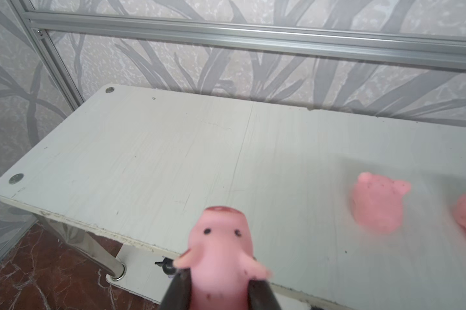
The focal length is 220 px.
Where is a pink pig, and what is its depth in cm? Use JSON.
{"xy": [378, 193], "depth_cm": 16.5}
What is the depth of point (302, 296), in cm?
14.8
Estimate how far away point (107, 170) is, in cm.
22.8
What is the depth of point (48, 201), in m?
0.206
